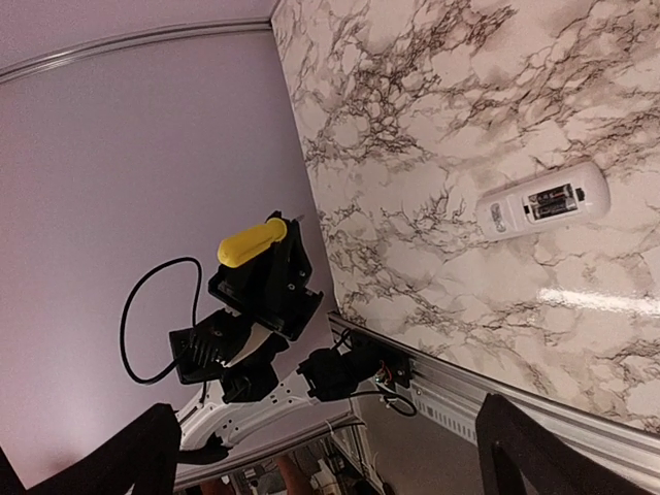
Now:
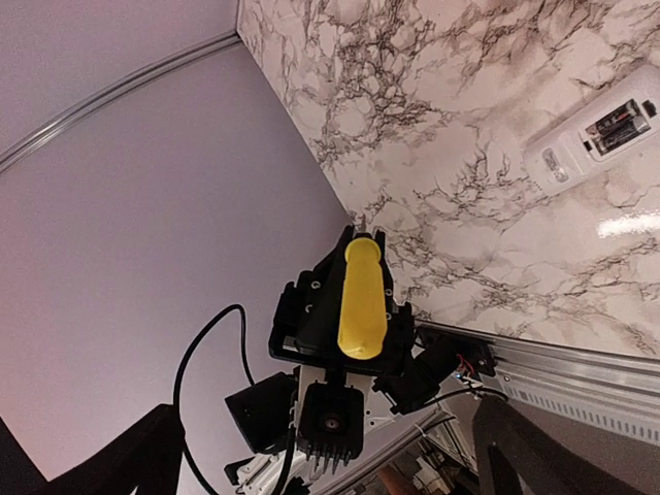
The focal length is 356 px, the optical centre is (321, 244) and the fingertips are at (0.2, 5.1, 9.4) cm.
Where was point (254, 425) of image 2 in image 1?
[185, 356]
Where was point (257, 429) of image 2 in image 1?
[186, 360]
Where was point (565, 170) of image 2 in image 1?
[504, 224]
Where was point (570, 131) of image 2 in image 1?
[517, 195]
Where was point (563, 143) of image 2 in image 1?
[508, 203]
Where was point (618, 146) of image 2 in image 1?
[549, 216]
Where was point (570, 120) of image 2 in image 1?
[520, 186]
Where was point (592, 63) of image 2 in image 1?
[550, 148]
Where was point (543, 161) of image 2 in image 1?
[490, 212]
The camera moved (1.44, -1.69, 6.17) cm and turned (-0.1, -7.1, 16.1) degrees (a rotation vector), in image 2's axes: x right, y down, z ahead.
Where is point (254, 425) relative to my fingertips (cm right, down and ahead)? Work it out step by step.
In image 1: (185, 356)
Lens distortion: too large to triangulate
Depth by eye ~ 25.6 cm
Right of the camera ~ -5.4 cm
Down from the camera ~ 14.4 cm
From the fingertips = (right, down, depth) - fingertips = (-5.4, 14.4, 25.6) - (0.2, 5.1, 9.4) = (-5.6, 9.3, 16.2) cm
Between the fingers? no
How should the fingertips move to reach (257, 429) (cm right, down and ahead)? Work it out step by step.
In image 1: (186, 360)
Lens distortion: too large to triangulate
Depth by eye ~ 25.6 cm
Right of the camera ~ -5.2 cm
Down from the camera ~ 14.8 cm
From the fingertips = (right, down, depth) - fingertips = (-5.2, 14.8, 25.6) - (0.2, 5.1, 9.4) = (-5.4, 9.7, 16.2) cm
Between the fingers? no
